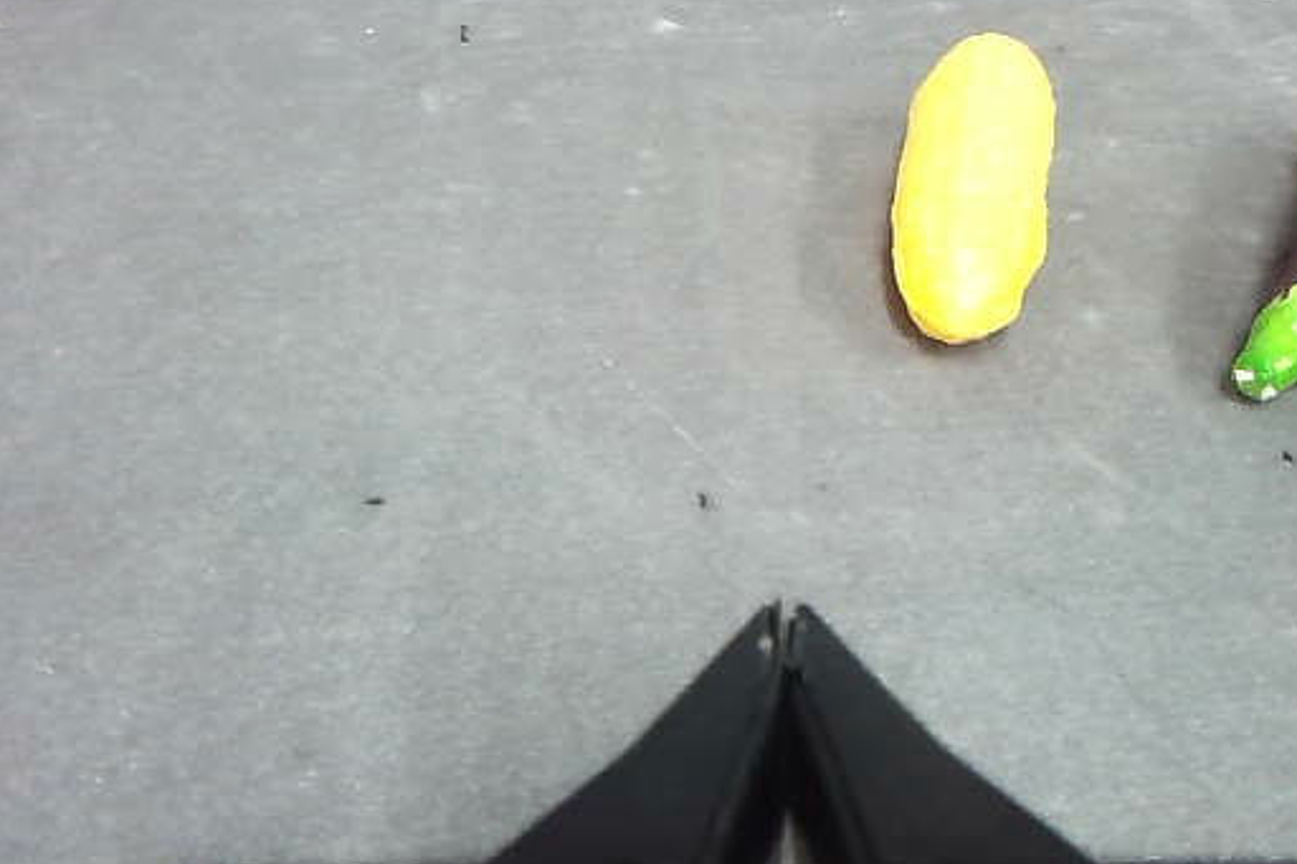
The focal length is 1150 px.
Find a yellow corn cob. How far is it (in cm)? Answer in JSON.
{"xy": [981, 125], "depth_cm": 32.2}
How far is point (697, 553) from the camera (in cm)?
24.8
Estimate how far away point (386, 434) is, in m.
0.270
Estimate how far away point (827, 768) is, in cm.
9.3
